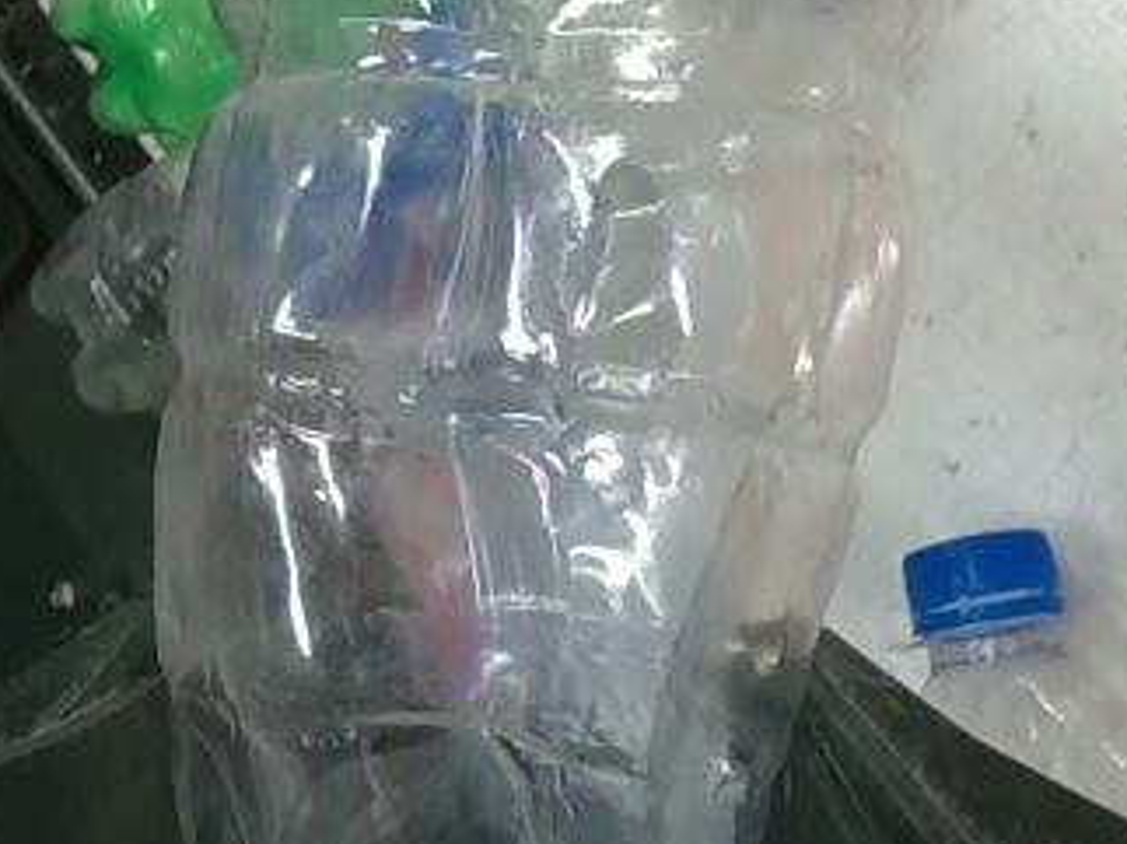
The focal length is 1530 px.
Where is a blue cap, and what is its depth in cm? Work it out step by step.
Location: (985, 579)
Edges: (909, 593), (1057, 569)
Size in the image = √((1057 - 909)² + (593 - 569)²) = 150 px
True size ≈ 2.9 cm
Depth = focal length × true size / size in the image = 1530 × 2.9 / 150 = 29.6 cm
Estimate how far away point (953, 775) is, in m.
0.097
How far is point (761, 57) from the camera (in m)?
0.120
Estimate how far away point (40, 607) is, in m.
0.465
